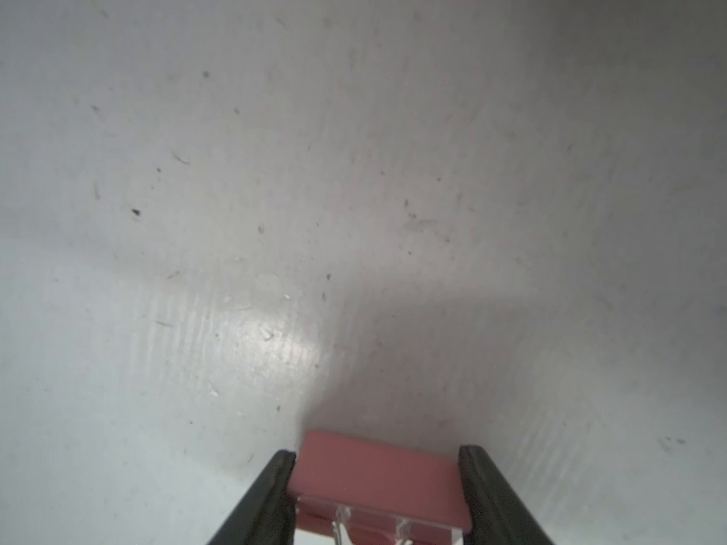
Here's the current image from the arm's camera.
Depth estimate for pixel (x=104, y=103), please. [cm] Digits only.
8.5
Estimate how far from the lens the table seen at (x=231, y=236) is. [cm] Digits only.
9.0
I'd like the distance from the camera to pixel (x=518, y=110). [cm] Digits only.
8.4
Depth to pixel (x=704, y=288), please. [cm] Digits only.
9.0
Pixel (x=626, y=297) is how far from the camera? [cm] Digits only.
9.1
Does pixel (x=632, y=119) sit beyond the 20 cm mark from the camera? True or false?
false
What's the range from the camera to pixel (x=537, y=146)? [cm] Digits only.
8.6
please estimate depth for pixel (x=524, y=93)
[cm] Digits only.
8.4
